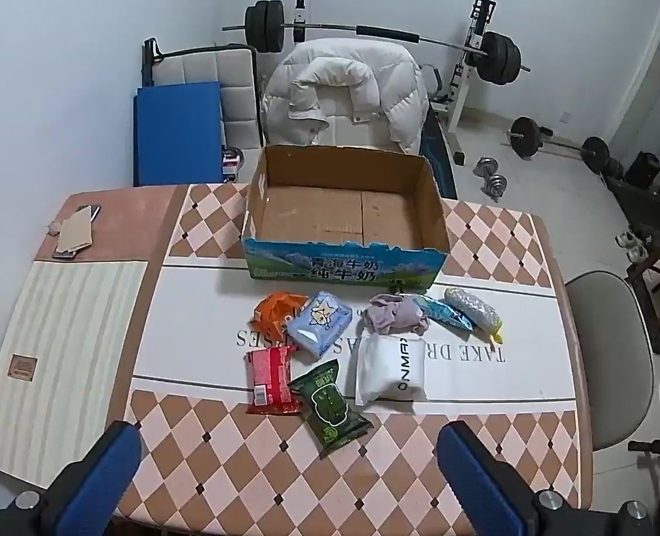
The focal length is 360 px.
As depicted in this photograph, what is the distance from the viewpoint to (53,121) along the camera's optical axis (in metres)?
0.63

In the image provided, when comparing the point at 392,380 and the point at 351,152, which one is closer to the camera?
the point at 392,380

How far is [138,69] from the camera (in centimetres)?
98.9

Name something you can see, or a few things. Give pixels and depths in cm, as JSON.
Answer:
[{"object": "crumpled mauve cloth", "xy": [394, 315], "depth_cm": 57.4}, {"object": "red packet", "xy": [271, 380], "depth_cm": 50.9}, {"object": "light blue tissue pack", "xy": [321, 324], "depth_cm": 56.7}, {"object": "green packet", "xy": [333, 409], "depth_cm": 48.0}, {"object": "orange packet", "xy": [274, 313], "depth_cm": 55.9}, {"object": "blue wrapper", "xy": [447, 314], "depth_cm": 60.6}]

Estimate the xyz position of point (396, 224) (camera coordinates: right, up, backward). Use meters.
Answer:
(0.137, 0.091, -0.726)

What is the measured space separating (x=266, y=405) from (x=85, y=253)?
20.28 inches

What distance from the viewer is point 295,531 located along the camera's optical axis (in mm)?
407

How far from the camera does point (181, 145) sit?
1.09m

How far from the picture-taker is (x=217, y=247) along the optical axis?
0.67m

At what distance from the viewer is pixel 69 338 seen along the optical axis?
0.54 metres

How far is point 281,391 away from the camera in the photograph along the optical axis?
0.50 metres

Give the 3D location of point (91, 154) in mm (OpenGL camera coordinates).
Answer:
(-656, 351, -820)

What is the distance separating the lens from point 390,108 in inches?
47.42

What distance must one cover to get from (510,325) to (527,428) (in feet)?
0.65

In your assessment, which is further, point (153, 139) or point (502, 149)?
point (502, 149)

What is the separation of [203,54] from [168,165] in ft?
1.39

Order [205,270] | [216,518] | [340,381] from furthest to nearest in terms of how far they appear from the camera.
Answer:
[205,270] → [340,381] → [216,518]

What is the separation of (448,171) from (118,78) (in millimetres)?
1555
